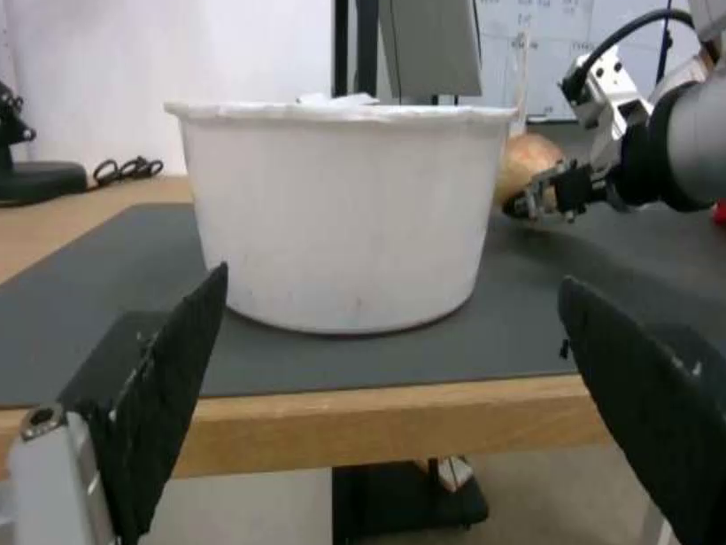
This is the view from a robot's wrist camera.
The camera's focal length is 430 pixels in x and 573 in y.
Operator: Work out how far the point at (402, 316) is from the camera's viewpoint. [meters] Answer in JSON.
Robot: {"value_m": 0.271}
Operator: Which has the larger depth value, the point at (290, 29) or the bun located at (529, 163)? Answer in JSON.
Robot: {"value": "point at (290, 29)"}
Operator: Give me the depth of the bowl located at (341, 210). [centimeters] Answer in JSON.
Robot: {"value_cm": 23.1}
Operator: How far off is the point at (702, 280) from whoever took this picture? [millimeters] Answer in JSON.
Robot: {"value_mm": 381}
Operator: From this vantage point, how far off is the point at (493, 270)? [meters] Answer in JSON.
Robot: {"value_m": 0.382}
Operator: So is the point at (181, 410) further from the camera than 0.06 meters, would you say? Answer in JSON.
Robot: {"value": true}
